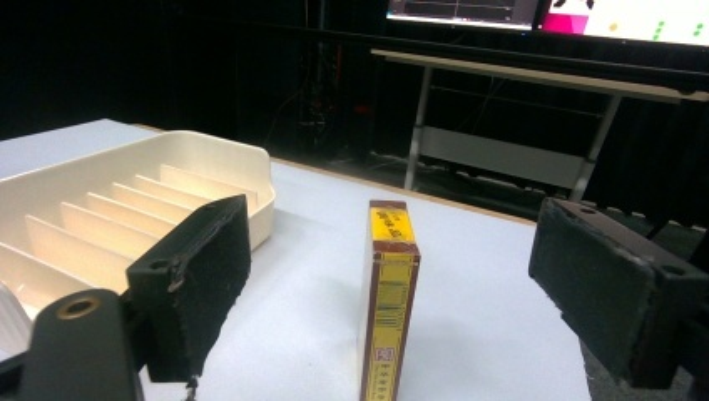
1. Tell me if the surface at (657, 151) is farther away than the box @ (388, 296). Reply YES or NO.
YES
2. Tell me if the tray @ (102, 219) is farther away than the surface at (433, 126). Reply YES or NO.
NO
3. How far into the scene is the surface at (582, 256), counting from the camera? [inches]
About 3.0 in from the camera.
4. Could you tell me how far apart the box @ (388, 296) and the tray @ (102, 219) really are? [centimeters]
I get 24.5 cm.
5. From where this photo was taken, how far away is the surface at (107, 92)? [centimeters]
143.2 cm or so.
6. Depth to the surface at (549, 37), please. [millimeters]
2098 mm, roughly.
